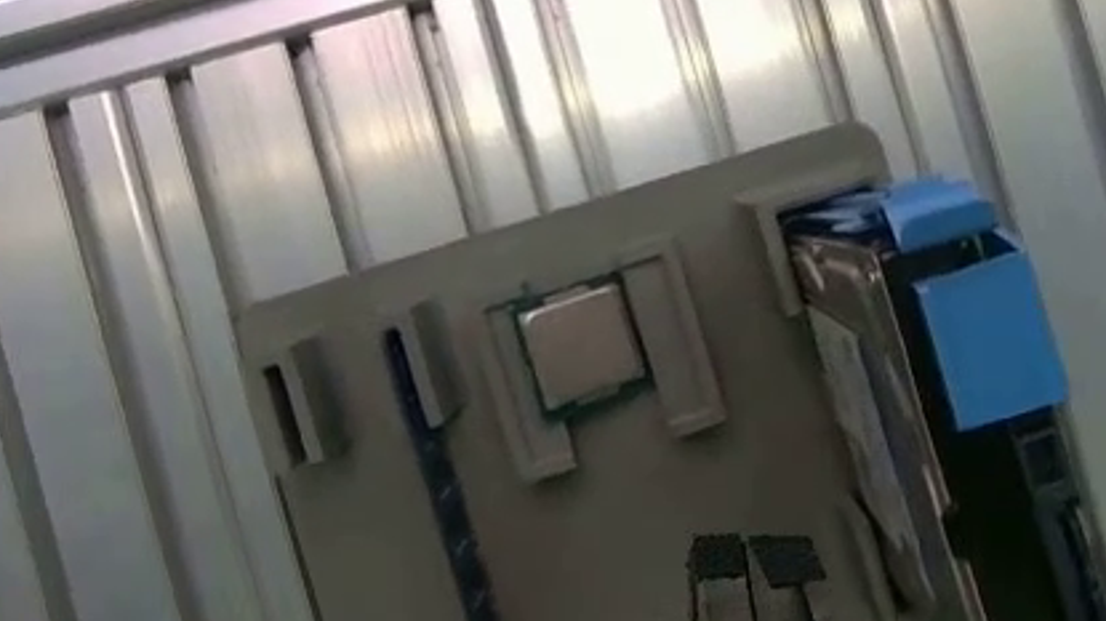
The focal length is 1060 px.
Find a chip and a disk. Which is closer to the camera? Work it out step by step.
Chip: at (582, 350), depth ≈ 31.7 cm
Disk: at (899, 379), depth ≈ 19.0 cm
Comparison: 19.0 < 31.7
Closer to the camera: disk
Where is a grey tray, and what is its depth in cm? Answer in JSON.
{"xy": [369, 526], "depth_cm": 32.5}
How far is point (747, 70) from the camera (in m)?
0.339
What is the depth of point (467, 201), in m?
0.339
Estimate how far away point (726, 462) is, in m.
0.325
